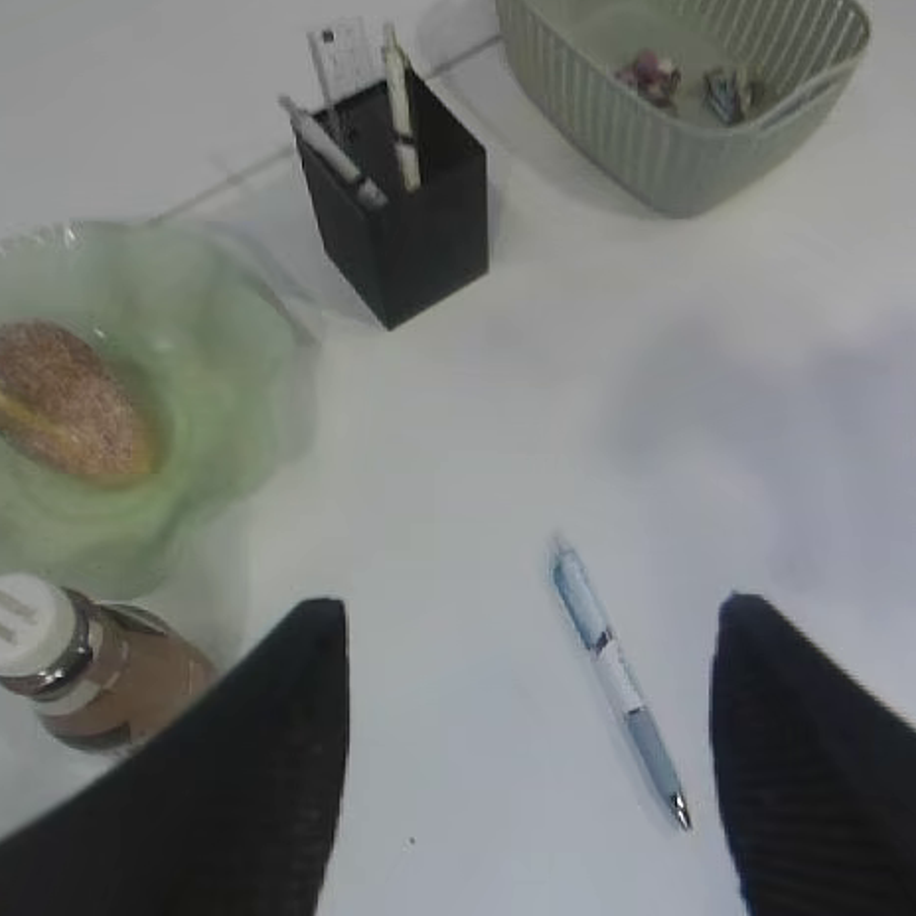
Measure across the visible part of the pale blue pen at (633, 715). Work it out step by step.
Real size ≈ 14.5 cm
Opposite edges: (554, 543), (686, 830)
Size in the image = √((686 − 554)² + (830 − 543)²) = 316 px
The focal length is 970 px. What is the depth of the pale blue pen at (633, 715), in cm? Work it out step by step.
Distance = focal length × real size ÷ size in the image = 970 × 14.5 ÷ 316 = 44.5 cm
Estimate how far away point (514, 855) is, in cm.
43.2
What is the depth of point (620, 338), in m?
0.56
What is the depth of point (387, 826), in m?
0.44
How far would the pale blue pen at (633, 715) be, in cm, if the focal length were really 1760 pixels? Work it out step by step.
Distance = focal length × real size ÷ size in the image = 1760 × 14.5 ÷ 316 = 80.8 cm
